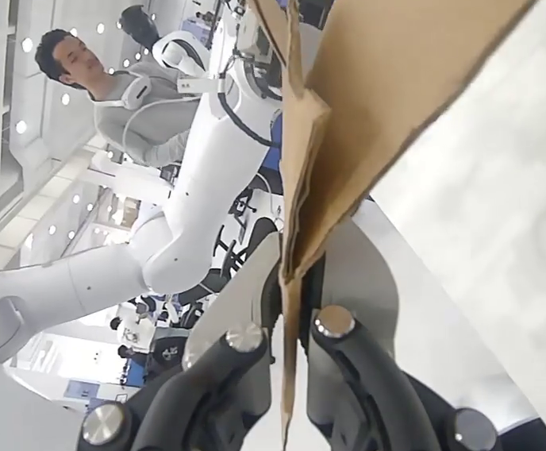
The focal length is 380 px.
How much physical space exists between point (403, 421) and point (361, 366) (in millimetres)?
14

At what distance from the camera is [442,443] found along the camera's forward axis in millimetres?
67

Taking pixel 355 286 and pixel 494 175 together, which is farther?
pixel 494 175

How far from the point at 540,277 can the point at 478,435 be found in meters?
0.30

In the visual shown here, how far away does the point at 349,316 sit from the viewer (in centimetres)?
8.8

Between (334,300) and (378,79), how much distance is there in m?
0.05

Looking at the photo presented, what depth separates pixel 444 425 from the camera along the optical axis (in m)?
0.07

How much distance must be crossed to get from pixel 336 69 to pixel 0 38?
20.745ft

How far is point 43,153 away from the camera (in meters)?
6.20

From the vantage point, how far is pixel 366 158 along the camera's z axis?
0.231ft

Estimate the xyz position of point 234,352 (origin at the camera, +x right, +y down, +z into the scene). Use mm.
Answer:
(-7, 28, 82)

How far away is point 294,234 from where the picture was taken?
94mm

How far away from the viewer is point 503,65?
41.3cm

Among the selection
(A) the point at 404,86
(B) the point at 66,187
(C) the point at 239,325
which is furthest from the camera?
(B) the point at 66,187

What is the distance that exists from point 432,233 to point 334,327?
15.54 inches

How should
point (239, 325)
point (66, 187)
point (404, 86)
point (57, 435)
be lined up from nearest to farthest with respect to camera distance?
1. point (404, 86)
2. point (239, 325)
3. point (57, 435)
4. point (66, 187)

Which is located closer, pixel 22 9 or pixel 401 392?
pixel 401 392

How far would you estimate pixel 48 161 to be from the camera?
20.486ft

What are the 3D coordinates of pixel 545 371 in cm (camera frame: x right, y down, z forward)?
(20.9, 11.1, 27.9)

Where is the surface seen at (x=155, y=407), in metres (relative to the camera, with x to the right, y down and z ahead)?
(-0.022, 0.035, 0.072)

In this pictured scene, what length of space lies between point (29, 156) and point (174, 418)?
23.339 feet

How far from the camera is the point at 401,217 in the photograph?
0.50 metres
